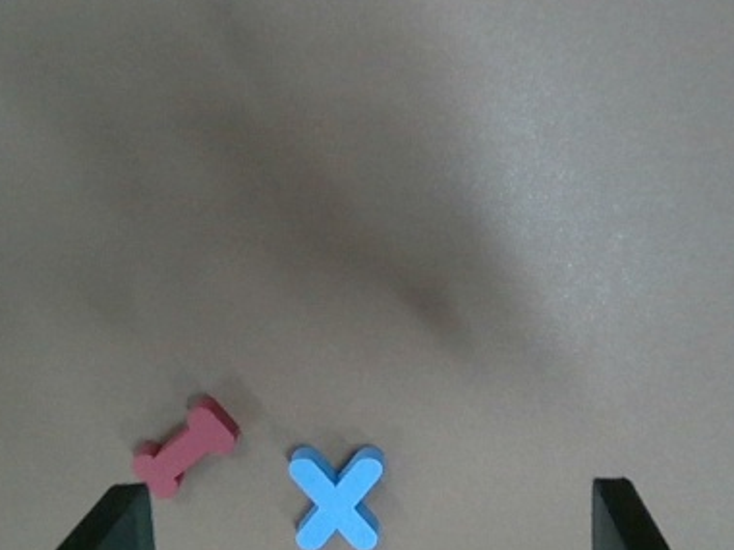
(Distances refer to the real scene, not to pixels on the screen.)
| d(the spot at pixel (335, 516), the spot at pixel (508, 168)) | 12.0 centimetres. |
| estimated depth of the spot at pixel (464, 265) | 22.7 centimetres. |
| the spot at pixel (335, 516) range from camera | 23.9 centimetres. |
